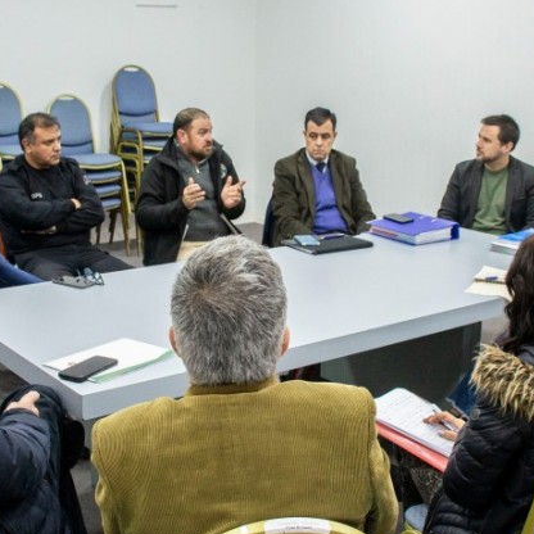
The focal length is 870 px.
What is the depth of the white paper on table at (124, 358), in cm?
222.5
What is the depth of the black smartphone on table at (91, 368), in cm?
211.5
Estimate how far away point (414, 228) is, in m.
3.711
